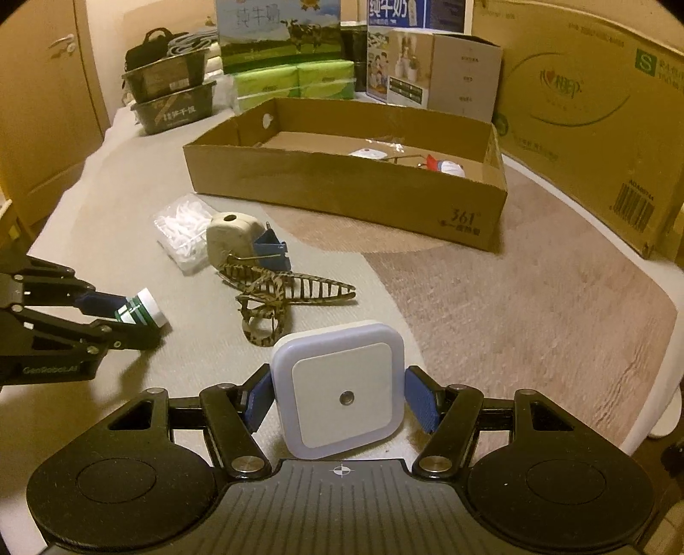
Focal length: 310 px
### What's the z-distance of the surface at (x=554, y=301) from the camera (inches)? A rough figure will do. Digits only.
9

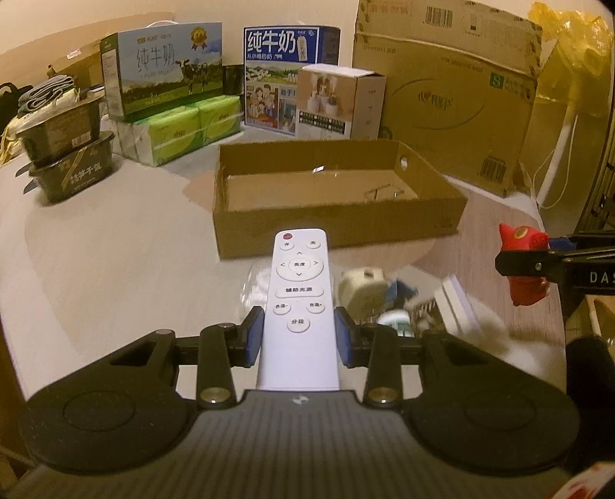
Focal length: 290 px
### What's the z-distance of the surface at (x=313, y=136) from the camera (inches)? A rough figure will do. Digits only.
22

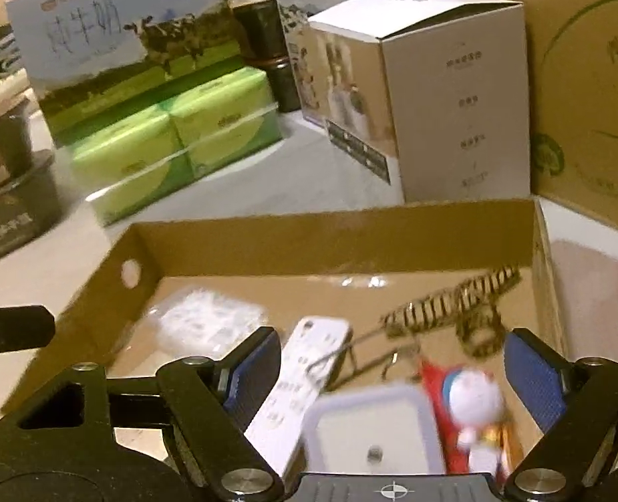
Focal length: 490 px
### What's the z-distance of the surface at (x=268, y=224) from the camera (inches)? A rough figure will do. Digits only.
15

